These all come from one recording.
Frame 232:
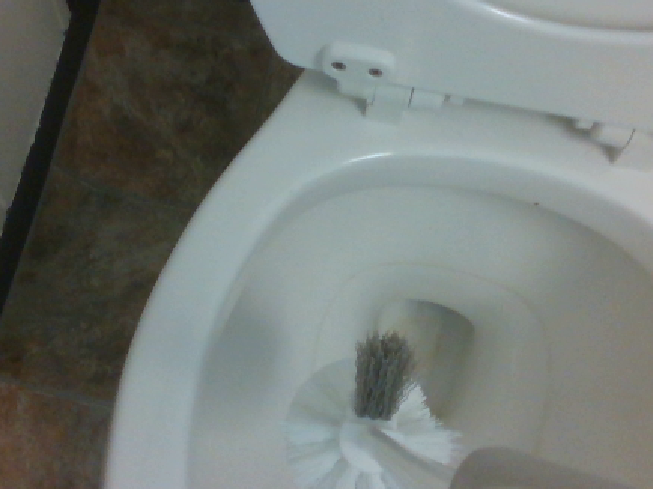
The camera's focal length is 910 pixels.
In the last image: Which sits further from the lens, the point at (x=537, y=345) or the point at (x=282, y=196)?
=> point at (x=537, y=345)
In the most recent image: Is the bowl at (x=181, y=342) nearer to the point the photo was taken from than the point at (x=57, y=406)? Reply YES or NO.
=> YES.
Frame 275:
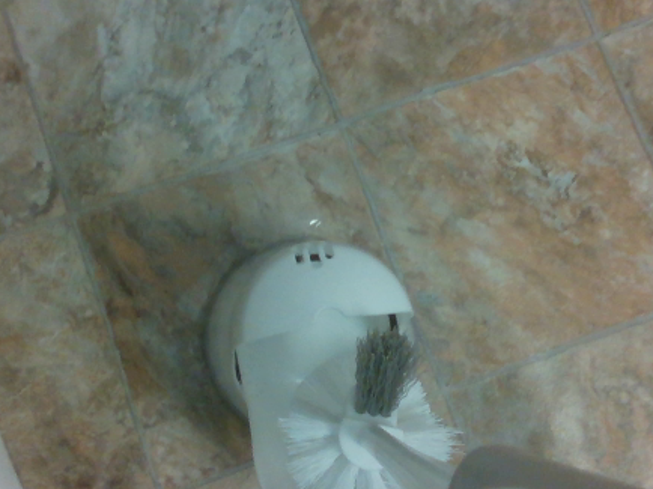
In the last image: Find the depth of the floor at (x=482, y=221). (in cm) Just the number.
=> 61.8
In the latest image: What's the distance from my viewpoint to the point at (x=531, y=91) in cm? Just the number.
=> 63.9
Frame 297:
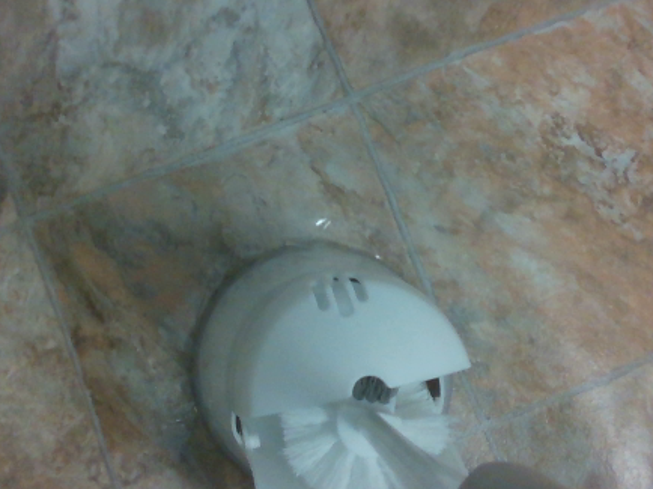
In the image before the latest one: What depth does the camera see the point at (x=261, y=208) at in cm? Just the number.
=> 61.0
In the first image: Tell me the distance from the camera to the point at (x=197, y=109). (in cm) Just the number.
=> 98.4
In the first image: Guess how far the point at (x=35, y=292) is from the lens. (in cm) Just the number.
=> 90.2
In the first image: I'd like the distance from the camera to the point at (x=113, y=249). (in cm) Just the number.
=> 91.8
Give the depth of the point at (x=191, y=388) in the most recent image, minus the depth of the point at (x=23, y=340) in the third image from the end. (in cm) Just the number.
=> -44.4
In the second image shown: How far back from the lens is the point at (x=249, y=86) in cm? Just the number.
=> 62.7
